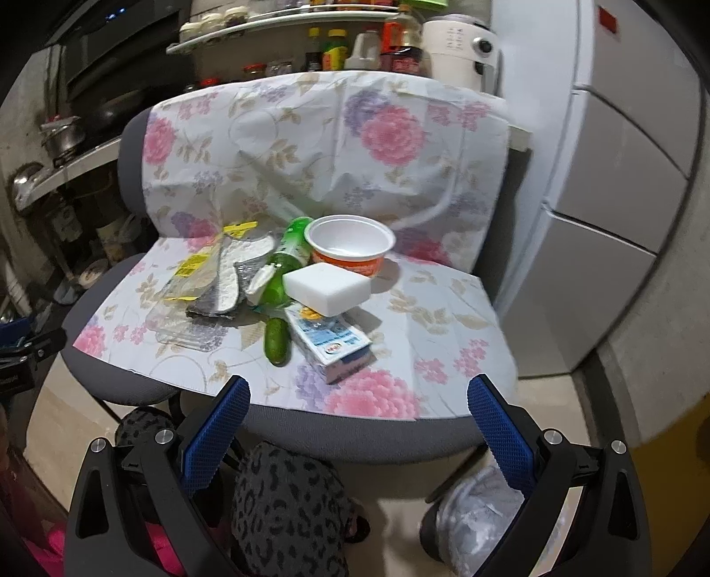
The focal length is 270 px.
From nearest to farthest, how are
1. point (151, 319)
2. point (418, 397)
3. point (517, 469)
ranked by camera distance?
point (517, 469), point (418, 397), point (151, 319)

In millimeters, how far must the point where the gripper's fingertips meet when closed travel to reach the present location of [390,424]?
184

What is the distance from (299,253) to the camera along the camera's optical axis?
1.354 feet

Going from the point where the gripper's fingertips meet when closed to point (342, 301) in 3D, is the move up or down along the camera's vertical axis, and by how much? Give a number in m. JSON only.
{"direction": "up", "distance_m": 0.038}

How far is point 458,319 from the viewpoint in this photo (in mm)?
400

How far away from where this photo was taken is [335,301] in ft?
1.013

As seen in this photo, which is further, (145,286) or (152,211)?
(152,211)

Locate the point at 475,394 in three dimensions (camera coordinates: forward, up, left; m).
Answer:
(0.101, -0.038, -0.049)

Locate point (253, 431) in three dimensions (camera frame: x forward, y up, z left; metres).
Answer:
(0.280, -0.152, 0.122)

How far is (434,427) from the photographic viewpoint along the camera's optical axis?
0.910 feet

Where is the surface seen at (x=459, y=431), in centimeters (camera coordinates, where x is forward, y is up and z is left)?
(27.4, -14.7, -11.7)

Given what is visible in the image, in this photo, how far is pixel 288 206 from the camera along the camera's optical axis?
1.614ft

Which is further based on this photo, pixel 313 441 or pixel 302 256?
pixel 302 256

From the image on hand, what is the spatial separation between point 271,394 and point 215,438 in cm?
23.6

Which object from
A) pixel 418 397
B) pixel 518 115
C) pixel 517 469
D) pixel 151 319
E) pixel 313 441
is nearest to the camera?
pixel 517 469

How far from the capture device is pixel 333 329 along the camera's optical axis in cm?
33.3

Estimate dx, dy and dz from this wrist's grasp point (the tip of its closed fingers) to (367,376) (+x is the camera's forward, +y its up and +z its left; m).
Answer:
(0.197, -0.053, -0.011)

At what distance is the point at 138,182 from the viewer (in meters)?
0.436

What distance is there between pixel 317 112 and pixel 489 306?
0.448 meters

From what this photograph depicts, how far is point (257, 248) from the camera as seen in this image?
405 mm

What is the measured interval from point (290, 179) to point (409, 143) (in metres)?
0.221

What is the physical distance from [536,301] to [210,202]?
2.515 feet

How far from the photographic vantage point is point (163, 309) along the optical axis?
0.382 m

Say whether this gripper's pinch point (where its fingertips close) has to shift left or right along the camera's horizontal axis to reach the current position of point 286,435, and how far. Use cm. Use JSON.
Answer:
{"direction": "left", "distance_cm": 8.0}

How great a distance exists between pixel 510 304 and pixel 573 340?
0.365m

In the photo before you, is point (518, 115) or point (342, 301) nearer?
point (342, 301)

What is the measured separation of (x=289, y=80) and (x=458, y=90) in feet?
1.007
